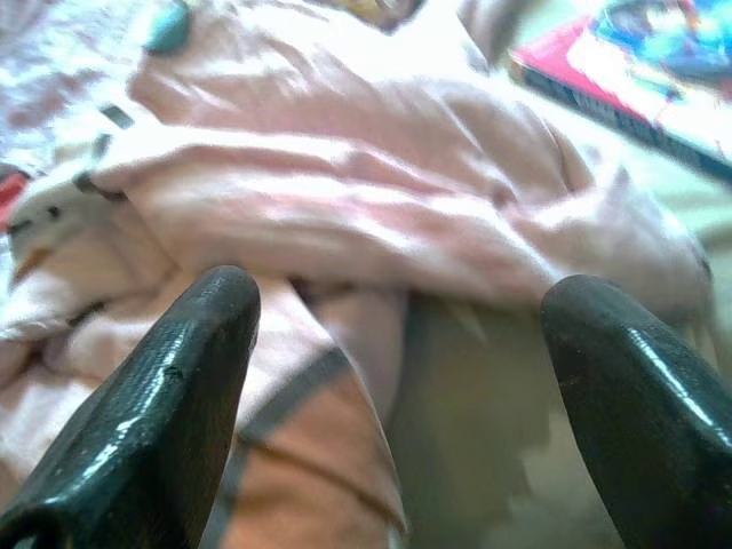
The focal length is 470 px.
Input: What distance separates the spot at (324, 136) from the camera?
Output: I'd say 20.7 cm.
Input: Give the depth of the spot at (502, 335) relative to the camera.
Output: Close to 19.8 cm.
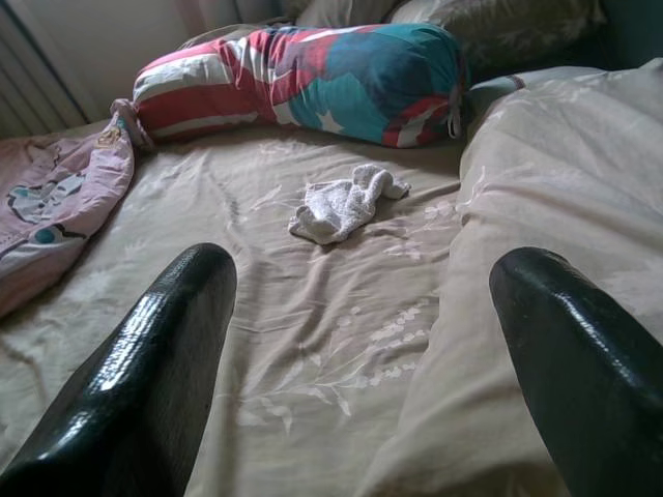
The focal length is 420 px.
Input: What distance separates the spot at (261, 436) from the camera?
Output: I'd say 38.3 cm.
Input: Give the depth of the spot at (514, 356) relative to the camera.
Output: Close to 9.4 cm.
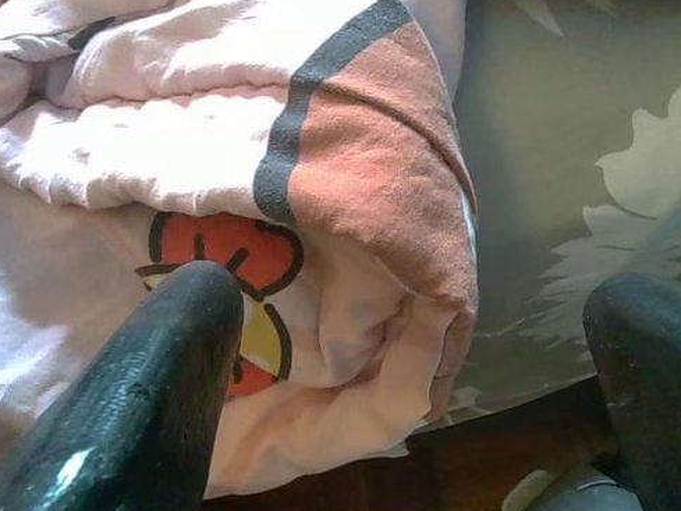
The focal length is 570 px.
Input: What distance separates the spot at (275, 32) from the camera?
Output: I'd say 17.4 cm.
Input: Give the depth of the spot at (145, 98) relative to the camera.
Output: Close to 20.7 cm.
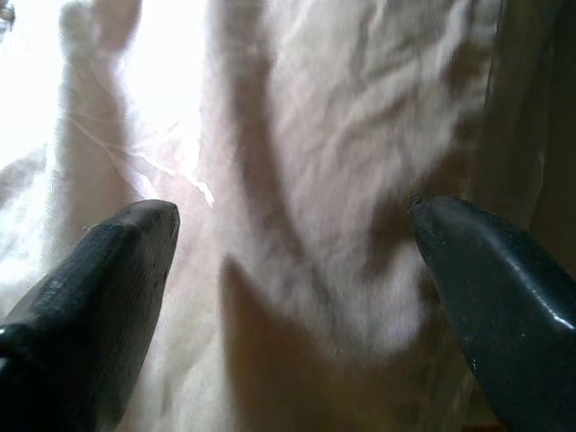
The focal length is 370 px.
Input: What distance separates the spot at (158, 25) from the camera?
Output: I'd say 16.2 cm.
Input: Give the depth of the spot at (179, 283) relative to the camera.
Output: Close to 12.3 cm.
